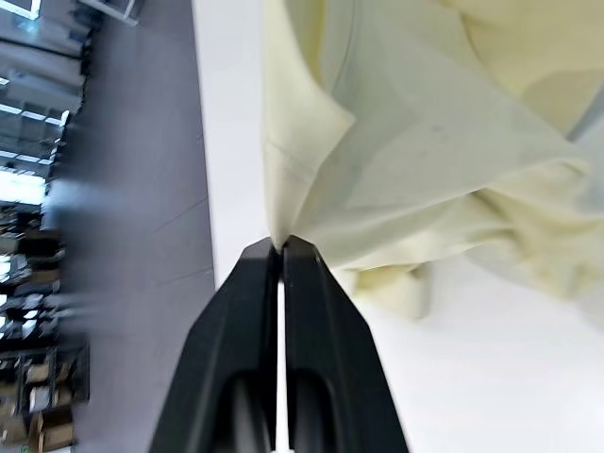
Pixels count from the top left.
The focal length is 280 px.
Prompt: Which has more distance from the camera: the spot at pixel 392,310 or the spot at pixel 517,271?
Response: the spot at pixel 392,310

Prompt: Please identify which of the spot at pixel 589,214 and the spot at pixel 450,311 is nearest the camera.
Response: the spot at pixel 589,214

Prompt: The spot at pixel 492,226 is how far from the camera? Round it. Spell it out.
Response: seventeen centimetres

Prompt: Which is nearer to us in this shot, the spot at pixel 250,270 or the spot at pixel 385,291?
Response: the spot at pixel 250,270

